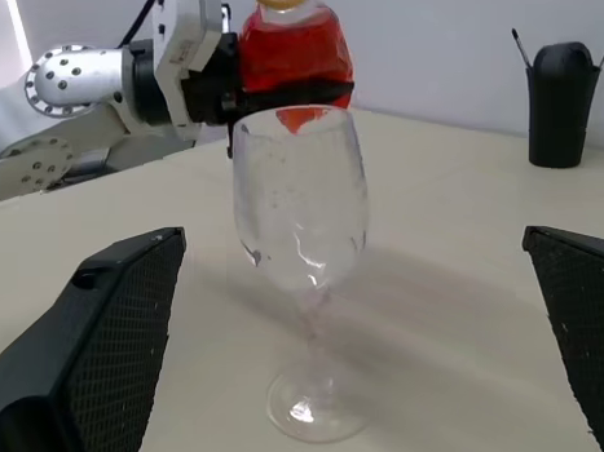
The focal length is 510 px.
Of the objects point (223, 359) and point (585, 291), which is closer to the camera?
point (585, 291)

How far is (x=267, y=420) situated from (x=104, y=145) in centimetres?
19.7

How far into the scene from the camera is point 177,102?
0.290 meters

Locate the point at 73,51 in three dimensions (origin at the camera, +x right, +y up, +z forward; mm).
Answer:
(-138, 106, 300)

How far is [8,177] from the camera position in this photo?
311mm

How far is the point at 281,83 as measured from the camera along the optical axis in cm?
27.9

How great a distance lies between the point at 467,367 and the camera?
32.0cm

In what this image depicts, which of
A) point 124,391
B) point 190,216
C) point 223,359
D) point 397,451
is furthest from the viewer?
point 190,216

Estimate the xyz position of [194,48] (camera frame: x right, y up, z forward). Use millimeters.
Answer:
(-53, 88, 248)

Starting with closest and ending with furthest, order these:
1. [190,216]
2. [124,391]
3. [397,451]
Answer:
[124,391] → [397,451] → [190,216]

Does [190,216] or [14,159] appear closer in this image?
[14,159]

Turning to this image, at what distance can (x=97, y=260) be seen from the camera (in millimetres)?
80

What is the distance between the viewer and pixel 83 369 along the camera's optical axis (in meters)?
0.064

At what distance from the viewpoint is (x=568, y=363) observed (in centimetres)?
9.0

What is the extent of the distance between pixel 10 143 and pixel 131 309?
266 millimetres

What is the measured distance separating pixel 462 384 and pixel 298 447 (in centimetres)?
10.3

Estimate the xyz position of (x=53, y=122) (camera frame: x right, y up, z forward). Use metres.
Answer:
(-0.146, 0.061, 0.295)

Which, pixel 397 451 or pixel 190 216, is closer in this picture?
pixel 397 451

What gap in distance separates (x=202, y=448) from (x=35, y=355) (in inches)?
9.90

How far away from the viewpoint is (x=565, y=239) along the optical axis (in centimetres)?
9.1

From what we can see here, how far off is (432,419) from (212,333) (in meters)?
0.165

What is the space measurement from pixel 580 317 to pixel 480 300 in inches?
12.06

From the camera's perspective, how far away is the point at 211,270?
45.4 cm
